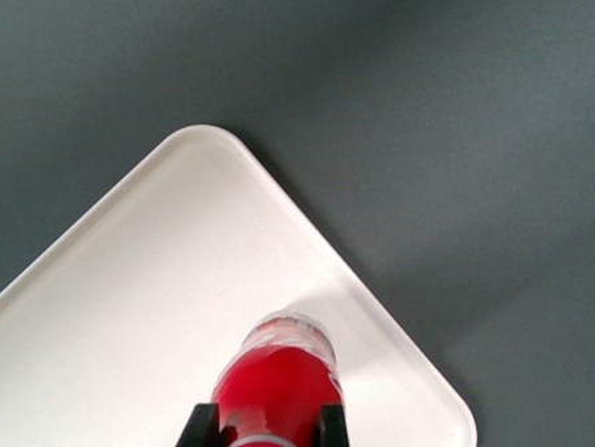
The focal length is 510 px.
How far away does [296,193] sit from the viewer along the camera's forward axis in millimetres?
314

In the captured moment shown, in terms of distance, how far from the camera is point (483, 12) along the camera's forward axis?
308 mm

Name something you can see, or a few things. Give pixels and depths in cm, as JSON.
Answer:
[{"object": "tray", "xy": [118, 323], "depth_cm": 31.9}, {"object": "coke bottle", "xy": [278, 390], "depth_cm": 15.2}]

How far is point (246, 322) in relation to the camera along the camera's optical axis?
1.018 feet

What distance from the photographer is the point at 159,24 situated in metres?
0.327

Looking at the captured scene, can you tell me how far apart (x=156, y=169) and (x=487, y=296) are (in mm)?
215

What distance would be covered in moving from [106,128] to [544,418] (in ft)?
1.052

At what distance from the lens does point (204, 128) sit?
0.313m

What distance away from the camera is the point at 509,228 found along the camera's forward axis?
300mm

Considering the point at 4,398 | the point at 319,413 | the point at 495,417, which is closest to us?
the point at 319,413

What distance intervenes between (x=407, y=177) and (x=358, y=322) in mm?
91

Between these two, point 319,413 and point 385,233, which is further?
point 385,233

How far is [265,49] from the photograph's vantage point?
320 millimetres

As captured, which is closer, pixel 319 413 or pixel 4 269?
pixel 319 413

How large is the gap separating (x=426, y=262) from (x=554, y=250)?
0.242ft

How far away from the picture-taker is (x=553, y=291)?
295 millimetres

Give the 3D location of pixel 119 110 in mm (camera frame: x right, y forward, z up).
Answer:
(-113, 327, 71)

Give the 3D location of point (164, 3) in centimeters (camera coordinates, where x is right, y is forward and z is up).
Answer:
(-8.4, 32.8, 13.8)
